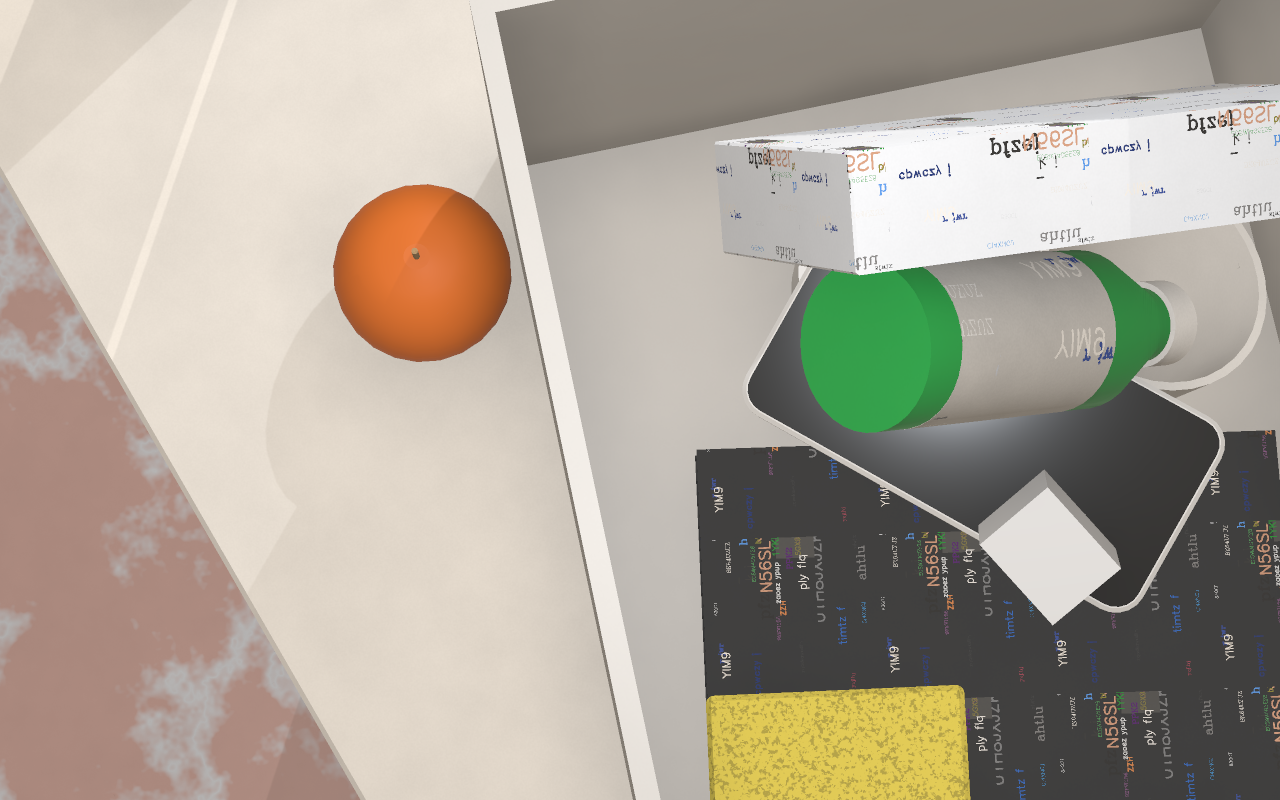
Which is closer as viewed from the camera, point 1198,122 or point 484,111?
point 1198,122

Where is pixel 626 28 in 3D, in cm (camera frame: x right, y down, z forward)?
(-0.5, -12.9, 96.0)

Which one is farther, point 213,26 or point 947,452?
point 213,26

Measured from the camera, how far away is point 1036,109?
0.929 m

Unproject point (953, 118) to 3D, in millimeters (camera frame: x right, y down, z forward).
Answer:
(104, -94, 920)

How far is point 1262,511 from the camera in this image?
1.075 m

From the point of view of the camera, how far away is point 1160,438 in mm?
954

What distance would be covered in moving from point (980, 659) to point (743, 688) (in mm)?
92

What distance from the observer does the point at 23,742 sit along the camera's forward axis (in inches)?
78.67

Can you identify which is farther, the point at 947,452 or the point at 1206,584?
the point at 1206,584

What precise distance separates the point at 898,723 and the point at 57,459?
3.804 feet

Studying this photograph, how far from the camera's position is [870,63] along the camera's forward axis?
3.538 ft

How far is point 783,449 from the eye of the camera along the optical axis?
1077 mm

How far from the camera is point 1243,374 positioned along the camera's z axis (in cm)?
111.3

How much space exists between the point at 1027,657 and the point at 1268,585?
0.098 meters

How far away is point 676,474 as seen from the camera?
1.105 metres

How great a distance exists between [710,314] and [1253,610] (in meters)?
0.243

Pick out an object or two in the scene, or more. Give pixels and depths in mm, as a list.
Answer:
- box (1003,179): 839 mm
- block (1048,547): 927 mm
